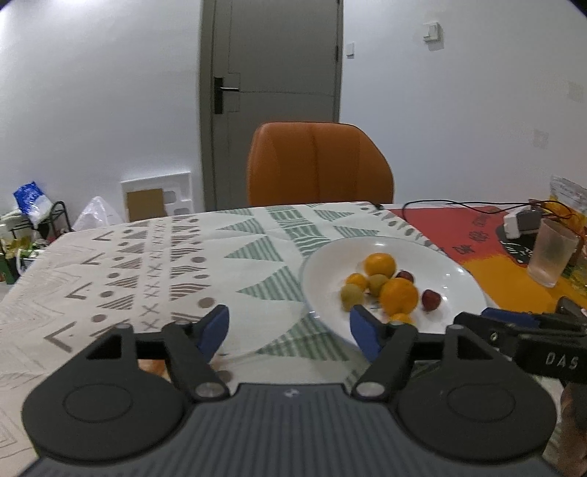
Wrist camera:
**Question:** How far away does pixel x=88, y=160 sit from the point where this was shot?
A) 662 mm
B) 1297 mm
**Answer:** B)

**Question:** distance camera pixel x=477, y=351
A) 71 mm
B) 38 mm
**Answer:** A)

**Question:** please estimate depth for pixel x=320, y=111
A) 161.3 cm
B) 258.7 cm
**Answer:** A)

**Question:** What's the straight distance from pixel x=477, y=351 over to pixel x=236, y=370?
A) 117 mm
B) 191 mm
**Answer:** B)

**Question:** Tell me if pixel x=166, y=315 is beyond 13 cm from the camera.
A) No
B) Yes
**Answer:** B)

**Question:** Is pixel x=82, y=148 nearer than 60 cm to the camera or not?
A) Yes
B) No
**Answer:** B)

